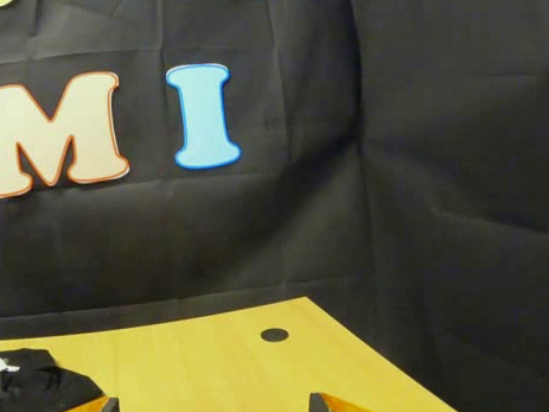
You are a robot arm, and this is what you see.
<question>How far into the scene is pixel (482, 251), counting from the camera?</question>
<answer>0.837 metres</answer>
<question>Give me the depth of pixel (268, 80).</question>
<answer>0.987 metres</answer>
<question>How far away does pixel (394, 113) sit from the point where this was shot?</question>
<answer>1.009 metres</answer>
<question>Pixel (52, 128) is how far from the camera?</question>
<answer>0.798 metres</answer>
